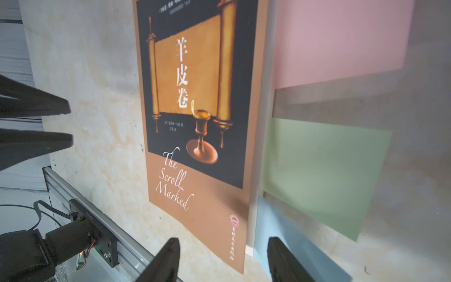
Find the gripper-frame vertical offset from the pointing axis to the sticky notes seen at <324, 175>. up 0.024 m
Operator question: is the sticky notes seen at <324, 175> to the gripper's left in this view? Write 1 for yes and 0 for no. 0
